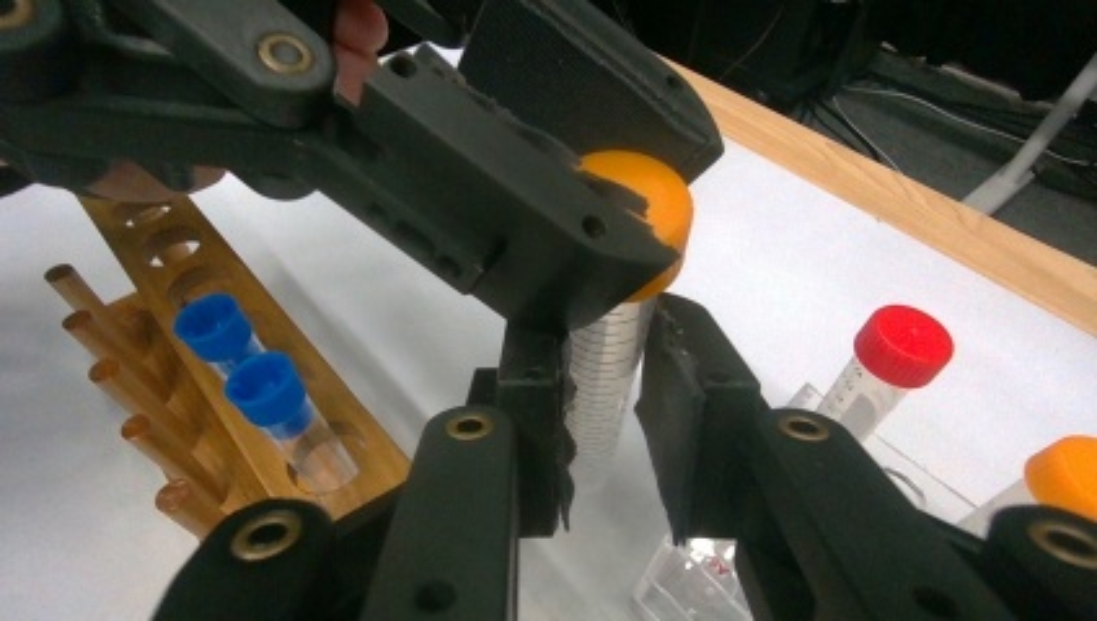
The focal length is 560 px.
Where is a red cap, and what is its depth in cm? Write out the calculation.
Pixel: (904, 342)
Edges: (881, 376), (926, 316)
Size in the image = √((926 − 881)² + (376 − 316)²) = 75 px
Physical size ≈ 2.0 cm
Distance = focal length × physical size ÷ size in the image = 560 × 2.0 ÷ 75 = 14.9 cm
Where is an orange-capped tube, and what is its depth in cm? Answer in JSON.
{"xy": [604, 348], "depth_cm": 10.5}
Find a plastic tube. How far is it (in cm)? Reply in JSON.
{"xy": [265, 389], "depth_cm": 13.9}
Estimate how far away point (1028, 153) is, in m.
1.345
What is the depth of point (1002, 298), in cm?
32.8
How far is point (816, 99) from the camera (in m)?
1.602
